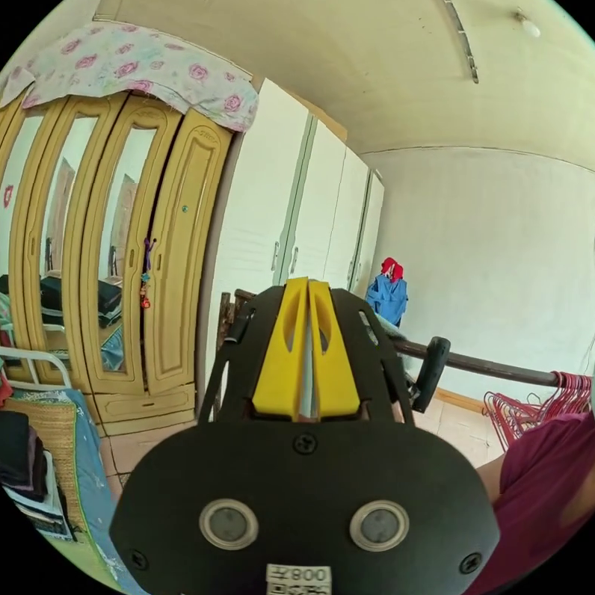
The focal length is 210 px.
nearer the camera, the spot at (363, 183) or the spot at (166, 349): the spot at (166, 349)
the spot at (419, 207) camera distance: 3.1 m
farthest of the spot at (179, 167) and the spot at (264, 466): the spot at (179, 167)
depth of the spot at (300, 111): 1.5 m
d(the spot at (419, 207), the spot at (363, 183)): 1.3 m
